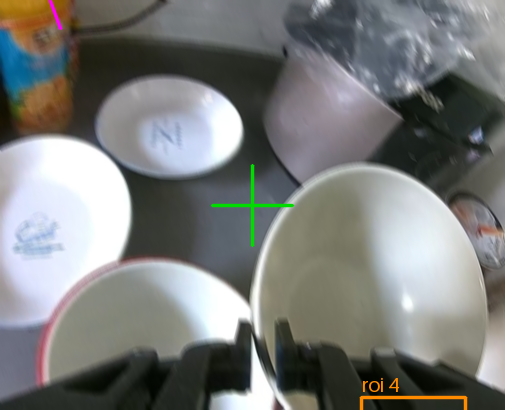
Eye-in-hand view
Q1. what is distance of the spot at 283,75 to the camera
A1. 0.381 m or so.

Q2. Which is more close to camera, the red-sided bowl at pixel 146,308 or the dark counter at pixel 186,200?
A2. The red-sided bowl is in front.

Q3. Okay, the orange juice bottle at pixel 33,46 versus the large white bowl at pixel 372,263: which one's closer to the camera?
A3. The large white bowl sits closer.

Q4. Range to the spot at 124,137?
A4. Depth: 0.374 m.

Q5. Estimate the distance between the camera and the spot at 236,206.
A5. Roughly 0.379 m from the viewpoint.

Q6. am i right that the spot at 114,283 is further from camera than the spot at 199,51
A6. no

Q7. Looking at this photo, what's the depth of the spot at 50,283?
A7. It's about 0.266 m away.

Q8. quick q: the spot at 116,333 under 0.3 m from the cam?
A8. yes

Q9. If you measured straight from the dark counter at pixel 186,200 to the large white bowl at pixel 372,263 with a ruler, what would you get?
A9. Best guess: 0.229 m.

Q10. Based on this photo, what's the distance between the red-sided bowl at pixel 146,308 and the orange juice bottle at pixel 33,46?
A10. ~0.264 m

